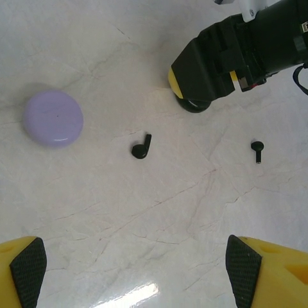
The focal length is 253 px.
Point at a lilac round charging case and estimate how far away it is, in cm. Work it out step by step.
Location: (53, 117)
Endpoints: (23, 118), (83, 118)
Apparent span = 83 - 23 = 60 px
Actual span: about 4.9 cm
Depth = focal length * actual span / apparent span = 253 * 4.9 / 60 = 20.7 cm
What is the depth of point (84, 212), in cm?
22.9
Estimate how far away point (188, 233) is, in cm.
28.6
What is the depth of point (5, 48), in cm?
21.4
